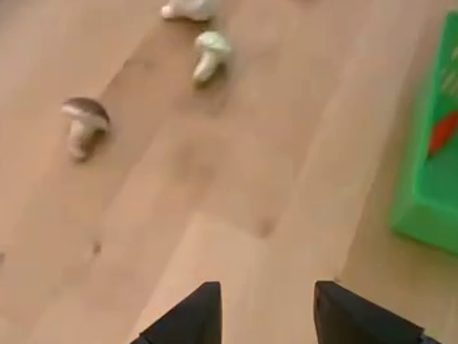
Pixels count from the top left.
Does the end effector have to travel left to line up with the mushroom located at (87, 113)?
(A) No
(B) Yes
B
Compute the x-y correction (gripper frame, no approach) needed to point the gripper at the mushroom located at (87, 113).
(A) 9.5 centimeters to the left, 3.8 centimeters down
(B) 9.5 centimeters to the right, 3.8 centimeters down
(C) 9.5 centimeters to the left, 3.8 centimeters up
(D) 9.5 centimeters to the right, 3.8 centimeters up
C
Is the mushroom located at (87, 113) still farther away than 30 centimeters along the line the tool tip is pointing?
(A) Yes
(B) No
B
